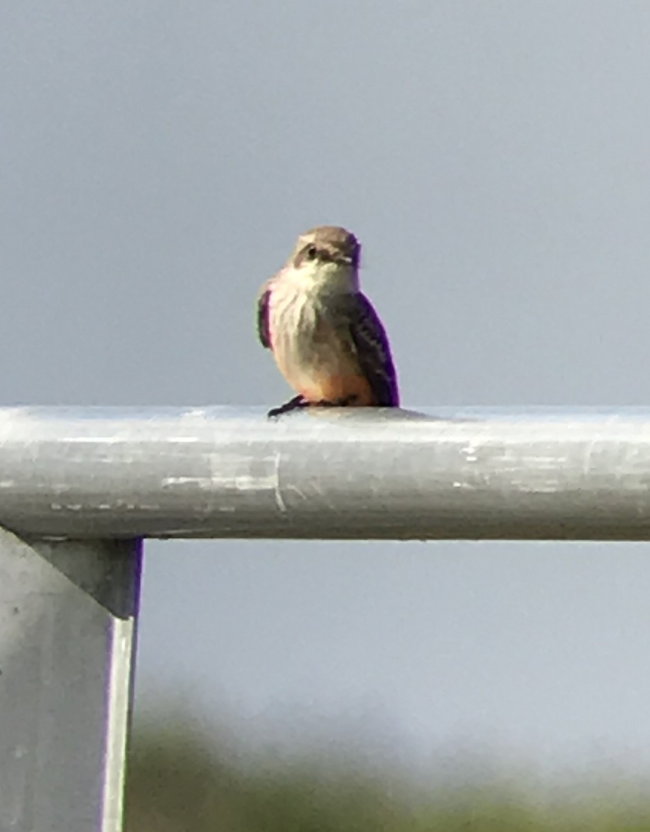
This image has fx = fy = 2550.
(1) what is distance of the small bird located at x=326, y=327 to the camera
Report lengths in m. Reply in plain English.
Solution: The camera is 1.22 metres from the small bird located at x=326, y=327.
(2) To pick up the small bird located at x=326, y=327, how wide is it across? Report lengths in m. Reply in plain English.
Solution: Somewhere near 0.06 metres.
